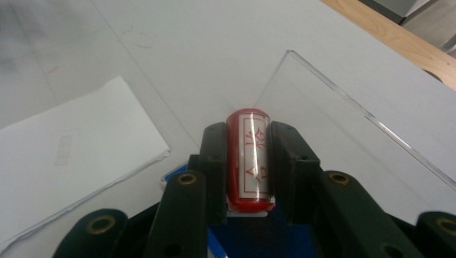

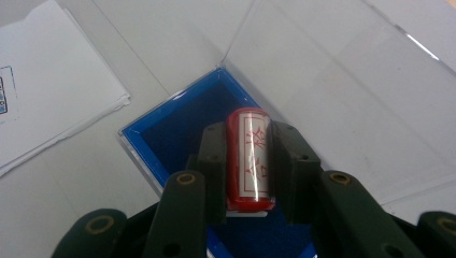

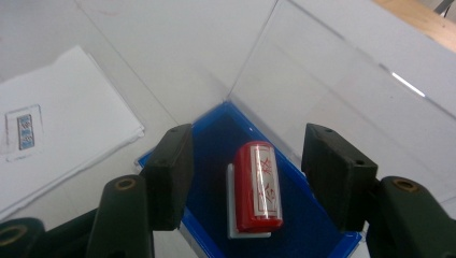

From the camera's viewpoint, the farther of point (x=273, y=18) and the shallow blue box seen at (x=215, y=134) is point (x=273, y=18).
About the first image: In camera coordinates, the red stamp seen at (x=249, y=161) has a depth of 3.5 inches.
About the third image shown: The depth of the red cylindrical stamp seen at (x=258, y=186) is 4.8 inches.
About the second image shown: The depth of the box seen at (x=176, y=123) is 6.0 inches.
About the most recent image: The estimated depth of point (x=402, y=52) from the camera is 10.2 inches.
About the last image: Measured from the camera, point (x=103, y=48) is 8.8 inches away.
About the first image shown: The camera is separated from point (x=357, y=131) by 9.6 inches.
